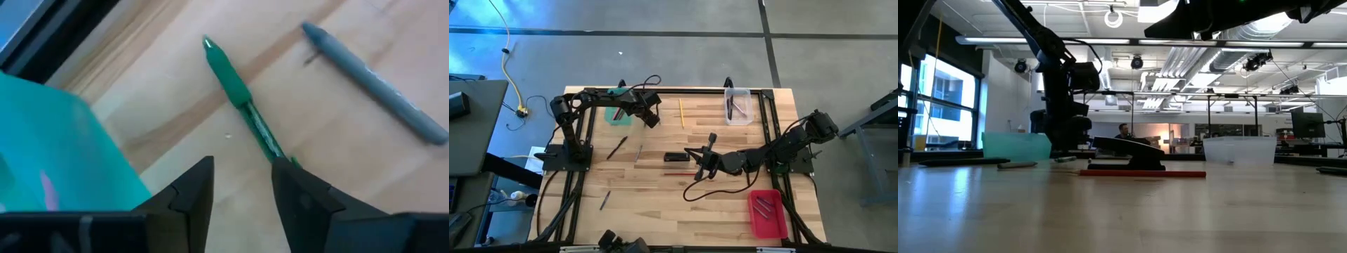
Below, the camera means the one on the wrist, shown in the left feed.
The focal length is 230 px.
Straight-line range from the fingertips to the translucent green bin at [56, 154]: 9.1 centimeters.
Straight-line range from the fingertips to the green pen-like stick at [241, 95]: 4.2 centimeters.
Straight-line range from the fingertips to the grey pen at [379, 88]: 7.9 centimeters.
